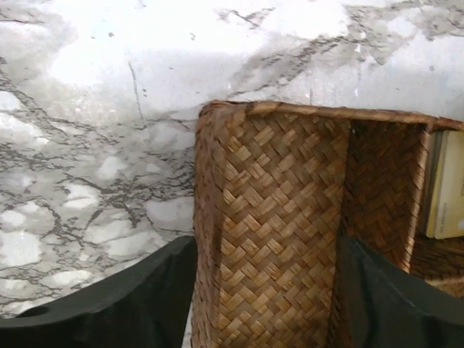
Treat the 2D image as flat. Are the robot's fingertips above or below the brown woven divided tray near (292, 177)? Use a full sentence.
The robot's fingertips appear below the brown woven divided tray near (292, 177) in the 2D image.
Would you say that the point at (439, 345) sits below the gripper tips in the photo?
Yes.
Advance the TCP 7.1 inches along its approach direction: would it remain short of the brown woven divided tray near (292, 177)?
No
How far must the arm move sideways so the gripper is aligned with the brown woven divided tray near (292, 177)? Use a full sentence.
The left/right gap between the gripper fingers and the brown woven divided tray near (292, 177) measures 1.3 centimeters to the right.
